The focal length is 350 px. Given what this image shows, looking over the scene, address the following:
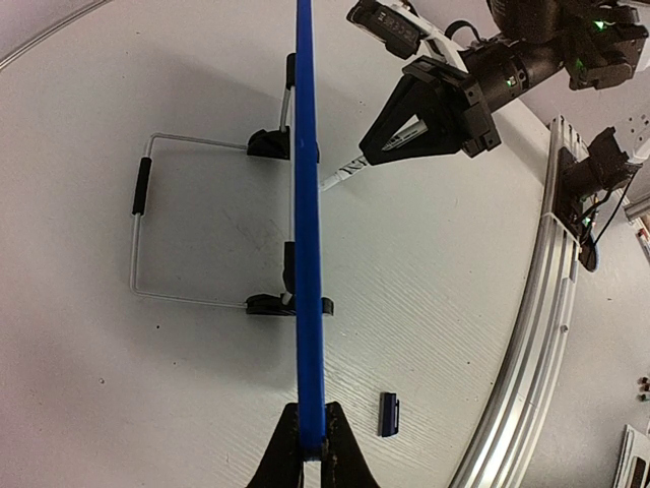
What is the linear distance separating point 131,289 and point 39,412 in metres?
0.137

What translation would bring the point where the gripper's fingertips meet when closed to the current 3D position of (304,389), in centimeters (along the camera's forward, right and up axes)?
(-2.6, -0.3, 2.0)

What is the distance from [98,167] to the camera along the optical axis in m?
0.278

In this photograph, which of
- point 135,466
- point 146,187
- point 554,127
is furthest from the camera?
point 554,127

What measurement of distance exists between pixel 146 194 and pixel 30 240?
12.0cm

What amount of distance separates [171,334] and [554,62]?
39.0 cm

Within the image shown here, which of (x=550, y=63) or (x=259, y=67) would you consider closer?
(x=550, y=63)

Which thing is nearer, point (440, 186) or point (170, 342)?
point (170, 342)

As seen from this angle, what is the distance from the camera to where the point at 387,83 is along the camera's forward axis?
0.444 m

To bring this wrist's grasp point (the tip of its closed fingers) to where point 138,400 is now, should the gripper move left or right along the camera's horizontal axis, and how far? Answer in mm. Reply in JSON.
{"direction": "left", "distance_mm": 139}

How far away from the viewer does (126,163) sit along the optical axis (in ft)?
0.949

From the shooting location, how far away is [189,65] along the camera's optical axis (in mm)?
352

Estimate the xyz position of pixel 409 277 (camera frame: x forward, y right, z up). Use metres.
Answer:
(0.344, 0.096, -0.040)

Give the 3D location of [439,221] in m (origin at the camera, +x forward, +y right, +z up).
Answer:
(0.384, 0.143, 0.019)

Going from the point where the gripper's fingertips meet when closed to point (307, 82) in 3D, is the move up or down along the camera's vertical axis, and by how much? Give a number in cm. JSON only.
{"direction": "up", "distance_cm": 9.8}

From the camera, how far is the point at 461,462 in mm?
288

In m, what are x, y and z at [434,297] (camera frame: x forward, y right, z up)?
(0.345, 0.124, -0.062)

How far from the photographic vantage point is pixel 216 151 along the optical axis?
324 mm

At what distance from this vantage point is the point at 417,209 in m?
0.379

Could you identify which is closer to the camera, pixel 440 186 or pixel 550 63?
pixel 550 63

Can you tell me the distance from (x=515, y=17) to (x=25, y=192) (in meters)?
0.439

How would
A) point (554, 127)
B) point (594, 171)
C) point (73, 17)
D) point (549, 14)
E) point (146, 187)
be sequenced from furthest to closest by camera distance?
point (554, 127) → point (594, 171) → point (73, 17) → point (146, 187) → point (549, 14)

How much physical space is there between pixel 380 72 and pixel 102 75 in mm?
365

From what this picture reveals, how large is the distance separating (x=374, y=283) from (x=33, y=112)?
40.9 cm

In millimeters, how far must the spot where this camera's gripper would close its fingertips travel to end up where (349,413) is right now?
211

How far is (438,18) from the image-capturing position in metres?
0.575

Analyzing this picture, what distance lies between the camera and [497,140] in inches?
9.31
